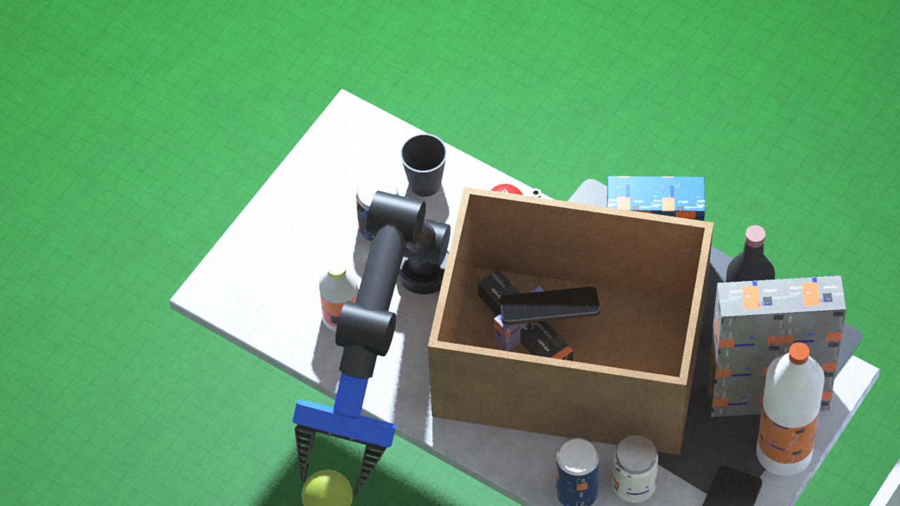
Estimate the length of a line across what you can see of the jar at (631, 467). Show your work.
True size ≈ 6.8 cm
Edge pixels: (613, 467), (657, 469)
Size in pixels = √((657 − 613)² + (469 − 467)²) = 44 px
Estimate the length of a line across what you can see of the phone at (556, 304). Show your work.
True size ≈ 15.6 cm
Edge pixels: (501, 310), (598, 300)
Size in pixels = √((598 − 501)² + (310 − 300)²) = 98 px
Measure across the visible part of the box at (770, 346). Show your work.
True size ≈ 19.9 cm
Edge pixels: (711, 350), (840, 342)
Size in pixels = √((840 − 711)² + (350 − 342)²) = 129 px
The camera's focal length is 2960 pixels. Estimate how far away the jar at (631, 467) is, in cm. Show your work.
Depth = focal length × true size ÷ size in pixels = 2960 × 6.8 ÷ 44 = 457.5 cm
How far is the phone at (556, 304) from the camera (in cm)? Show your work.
Depth = focal length × true size ÷ size in pixels = 2960 × 15.6 ÷ 98 = 471.2 cm
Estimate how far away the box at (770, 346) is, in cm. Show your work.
Depth = focal length × true size ÷ size in pixels = 2960 × 19.9 ÷ 129 = 456.6 cm
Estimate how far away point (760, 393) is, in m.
4.670
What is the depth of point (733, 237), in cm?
573.9
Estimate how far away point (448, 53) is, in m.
5.993
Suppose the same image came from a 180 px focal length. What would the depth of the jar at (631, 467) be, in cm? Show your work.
Depth = focal length × true size ÷ size in pixels = 180 × 6.8 ÷ 44 = 27.8 cm
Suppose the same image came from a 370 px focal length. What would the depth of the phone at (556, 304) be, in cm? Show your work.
Depth = focal length × true size ÷ size in pixels = 370 × 15.6 ÷ 98 = 58.9 cm
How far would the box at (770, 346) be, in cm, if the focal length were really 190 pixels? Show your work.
Depth = focal length × true size ÷ size in pixels = 190 × 19.9 ÷ 129 = 29.3 cm
